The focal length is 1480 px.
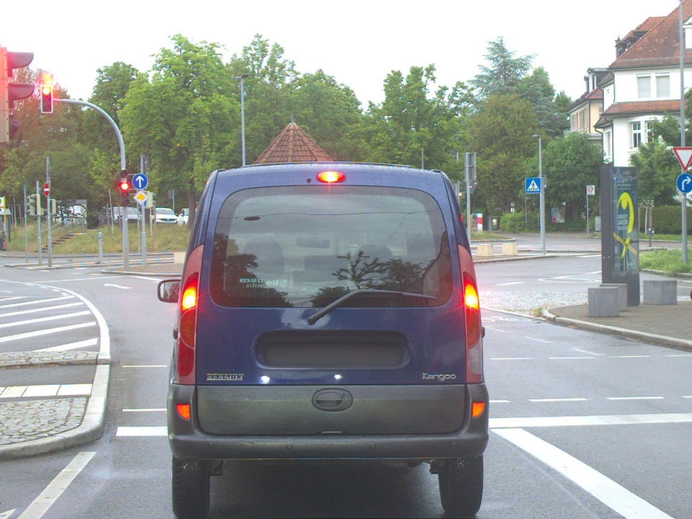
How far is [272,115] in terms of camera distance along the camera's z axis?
78.7m

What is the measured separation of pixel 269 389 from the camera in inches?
279

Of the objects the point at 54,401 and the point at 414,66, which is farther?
the point at 414,66

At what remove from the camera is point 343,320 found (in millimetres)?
7105

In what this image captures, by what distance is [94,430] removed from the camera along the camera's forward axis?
10443 millimetres

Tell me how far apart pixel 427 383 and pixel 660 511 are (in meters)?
1.74

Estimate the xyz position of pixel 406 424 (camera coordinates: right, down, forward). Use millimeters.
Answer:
(288, 777, 7041)

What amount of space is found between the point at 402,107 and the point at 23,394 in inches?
2580

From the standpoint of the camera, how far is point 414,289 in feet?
24.6

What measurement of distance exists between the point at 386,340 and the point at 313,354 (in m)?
0.36

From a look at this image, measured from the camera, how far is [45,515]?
7.91 m

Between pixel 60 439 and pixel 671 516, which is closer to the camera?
pixel 671 516

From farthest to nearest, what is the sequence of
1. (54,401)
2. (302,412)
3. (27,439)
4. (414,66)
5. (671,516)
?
(414,66) → (54,401) → (27,439) → (671,516) → (302,412)

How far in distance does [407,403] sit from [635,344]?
12281 mm

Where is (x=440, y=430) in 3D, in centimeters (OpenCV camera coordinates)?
(45, 81, 709)

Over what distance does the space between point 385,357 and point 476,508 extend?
40.0 inches

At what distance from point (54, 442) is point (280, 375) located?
10.9 ft

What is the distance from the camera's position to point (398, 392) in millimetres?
7140

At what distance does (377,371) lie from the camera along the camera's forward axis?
7.10m

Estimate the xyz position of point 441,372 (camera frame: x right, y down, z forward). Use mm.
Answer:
(461, 539, 7126)

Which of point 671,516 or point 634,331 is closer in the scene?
point 671,516

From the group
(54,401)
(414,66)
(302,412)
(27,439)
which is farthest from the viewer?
(414,66)

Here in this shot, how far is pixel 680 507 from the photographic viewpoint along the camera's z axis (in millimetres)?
8120
